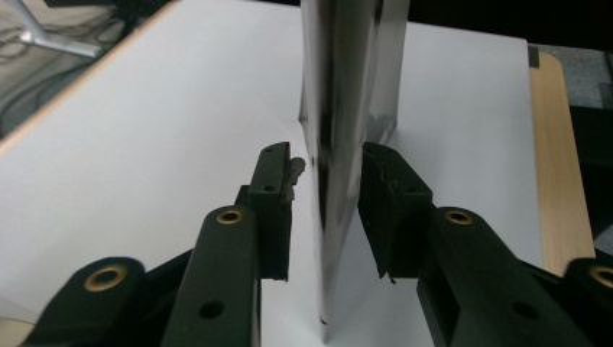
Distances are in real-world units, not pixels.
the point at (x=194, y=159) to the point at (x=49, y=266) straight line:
14.2 cm
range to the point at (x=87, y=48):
157.6 cm
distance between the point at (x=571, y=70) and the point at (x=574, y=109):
148.9 cm
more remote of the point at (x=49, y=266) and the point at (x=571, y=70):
the point at (x=571, y=70)
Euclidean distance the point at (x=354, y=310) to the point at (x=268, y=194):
17.1 cm
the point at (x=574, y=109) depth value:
36.0 cm
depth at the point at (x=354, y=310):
21.9 cm
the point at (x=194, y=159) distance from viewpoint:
30.5 cm
